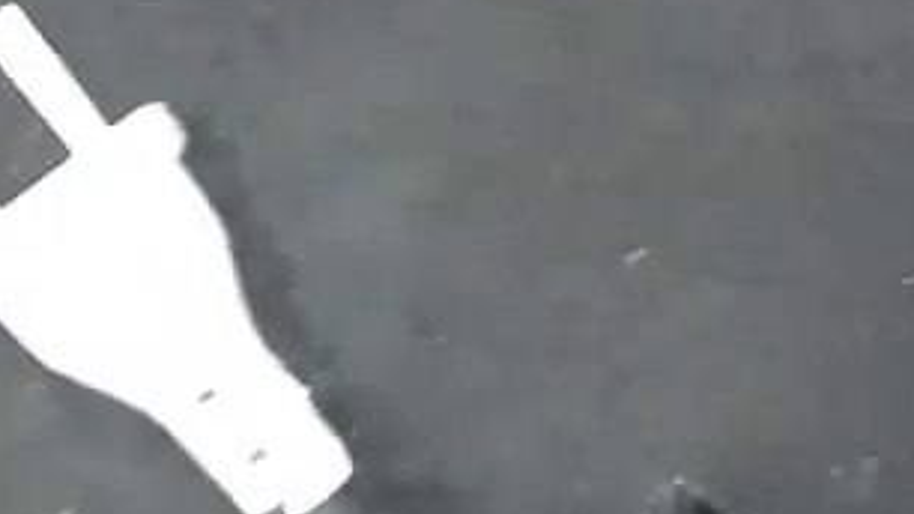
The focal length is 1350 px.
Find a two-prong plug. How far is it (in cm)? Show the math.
Location: (114, 300)
Edges: (9, 334), (222, 225)
Size in the image = √((222 − 9)² + (334 − 225)²) = 239 px
Actual size ≈ 2.3 cm
Distance from the camera = focal length × actual size ÷ size in the image = 1350 × 2.3 ÷ 239 = 13.0 cm
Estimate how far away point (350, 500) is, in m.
0.144
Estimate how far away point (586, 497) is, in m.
0.149
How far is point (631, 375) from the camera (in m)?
0.146
